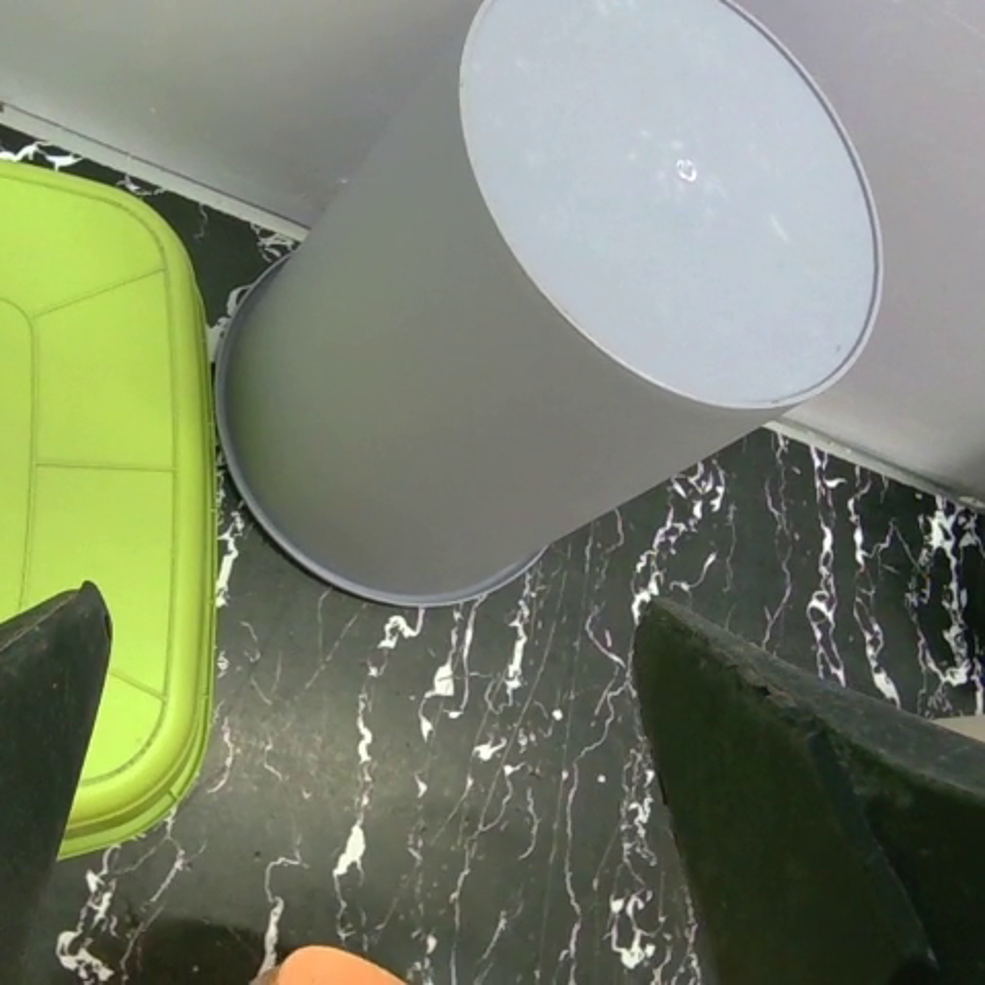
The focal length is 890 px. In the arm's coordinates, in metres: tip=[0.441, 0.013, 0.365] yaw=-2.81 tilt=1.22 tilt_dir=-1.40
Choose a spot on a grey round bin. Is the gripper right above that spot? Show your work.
Grey round bin: pixel (571, 292)
Where the gripper would land: (134, 721)
Error right in the image ≈ 0.101 m
Error up in the image ≈ 0.127 m
Image right, in the arm's axes = (cos(yaw), sin(yaw)) = (cos(-2.81), sin(-2.81)) = (-0.946, -0.326)
Image up, in the arm's axes = (-sin(yaw), cos(yaw)) = (0.326, -0.946)
Move = error right × image right + error up × image up = 0.101 × (-0.946, -0.326) + 0.127 × (0.326, -0.946) = (-0.054, -0.153) m
New position = tip + move = (0.441, 0.013) + (-0.054, -0.153) = (0.387, -0.140) m
Length of the move = √((-0.054)² + (-0.153)²) = 0.162 m
Lined up (within 0.02 m)? 0.162 ≥ 0.02, so no
